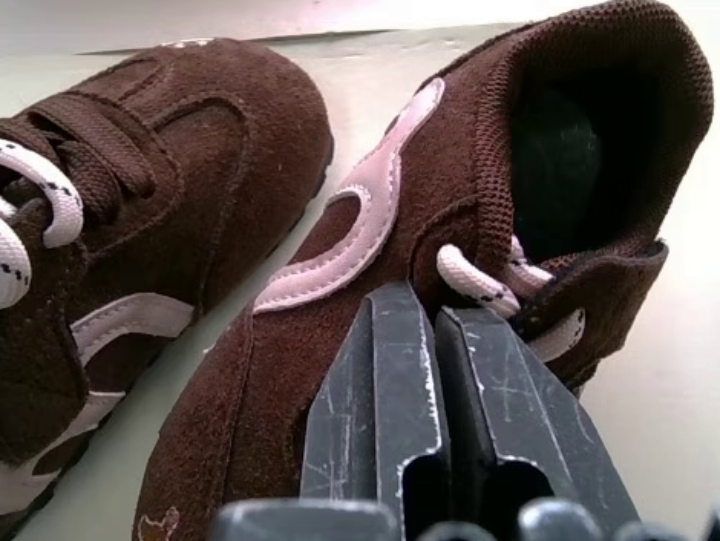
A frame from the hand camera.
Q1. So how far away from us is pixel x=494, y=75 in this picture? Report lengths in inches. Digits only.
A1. 4.2

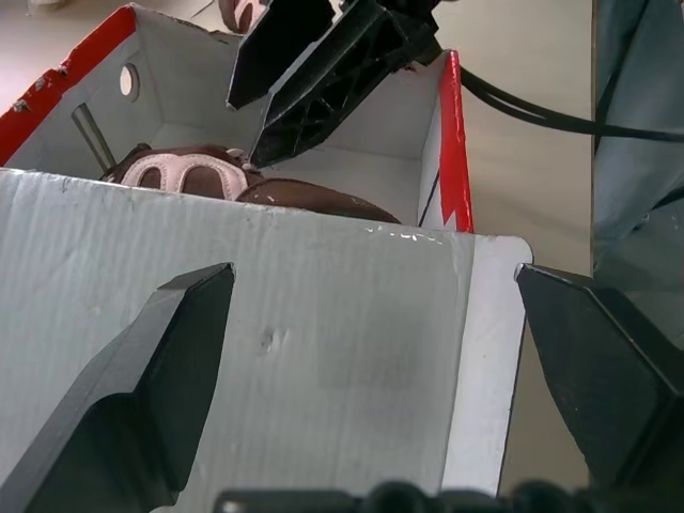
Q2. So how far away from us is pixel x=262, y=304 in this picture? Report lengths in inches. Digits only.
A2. 5.0

